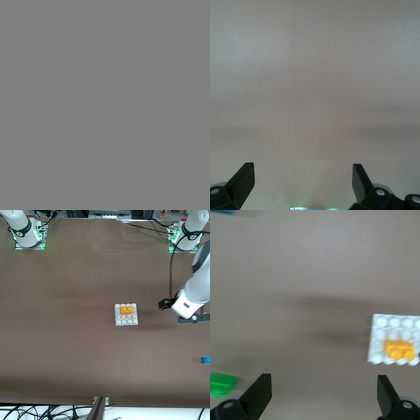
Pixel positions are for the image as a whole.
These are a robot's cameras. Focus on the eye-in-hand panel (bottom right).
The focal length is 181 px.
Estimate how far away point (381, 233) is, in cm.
40.2
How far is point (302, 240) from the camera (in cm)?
39.9
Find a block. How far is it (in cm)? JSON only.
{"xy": [399, 350], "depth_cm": 41.6}
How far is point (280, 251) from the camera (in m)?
0.404
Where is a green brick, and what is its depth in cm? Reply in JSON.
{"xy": [216, 385], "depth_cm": 42.9}
